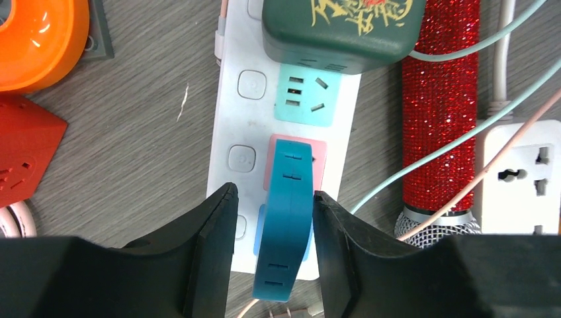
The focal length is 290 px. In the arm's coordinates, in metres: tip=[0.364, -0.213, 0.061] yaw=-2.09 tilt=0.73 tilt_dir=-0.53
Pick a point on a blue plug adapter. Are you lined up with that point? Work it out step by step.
Blue plug adapter: pixel (287, 220)
Going straight down, the gripper lands at: (274, 195)
Gap right in the image ≈ 0.006 m
Gap up in the image ≈ 0.003 m
Image right, in the arm's axes = (cos(yaw), sin(yaw)) = (cos(-2.09), sin(-2.09)) = (-0.496, -0.868)
Image up, in the arm's axes = (-sin(yaw), cos(yaw)) = (0.868, -0.496)
Move = gap right · image right + gap up · image up = 0.006 · (-0.496, -0.868) + 0.003 · (0.868, -0.496) = (0.000, -0.007) m
Target = tip + move = (0.364, -0.213) + (0.000, -0.007) = (0.364, -0.220) m
Length of the move = √(0.000² + (-0.007)²) = 0.007 m
Lined up (within 0.02 m)? 0.007 < 0.02, so yes
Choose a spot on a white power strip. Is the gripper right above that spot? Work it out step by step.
White power strip: pixel (248, 127)
Going straight down, the gripper lands at: (274, 195)
Gap right in the image ≈ -0.014 m
Gap up in the image ≈ 0.035 m
Image right, in the arm's axes = (cos(yaw), sin(yaw)) = (cos(-2.09), sin(-2.09)) = (-0.496, -0.868)
Image up, in the arm's axes = (-sin(yaw), cos(yaw)) = (0.868, -0.496)
Move = gap right · image right + gap up · image up = -0.014 · (-0.496, -0.868) + 0.035 · (0.868, -0.496) = (0.037, -0.005) m
Target = tip + move = (0.364, -0.213) + (0.037, -0.005) = (0.401, -0.218) m
Length of the move = √(0.037² + (-0.005)²) = 0.037 m
Lined up (within 0.02 m)? 0.037 ≥ 0.02, so no
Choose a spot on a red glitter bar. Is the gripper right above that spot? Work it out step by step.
Red glitter bar: pixel (440, 82)
Going straight down, the gripper lands at: (274, 195)
Gap right in the image ≈ 0.092 m
Gap up in the image ≈ 0.058 m
Image right, in the arm's axes = (cos(yaw), sin(yaw)) = (cos(-2.09), sin(-2.09)) = (-0.496, -0.868)
Image up, in the arm's axes = (-sin(yaw), cos(yaw)) = (0.868, -0.496)
Move = gap right · image right + gap up · image up = 0.092 · (-0.496, -0.868) + 0.058 · (0.868, -0.496) = (0.005, -0.109) m
Target = tip + move = (0.364, -0.213) + (0.005, -0.109) = (0.369, -0.322) m
Length of the move = √(0.005² + (-0.109)²) = 0.109 m
Lined up (within 0.02 m)? 0.109 ≥ 0.02, so no
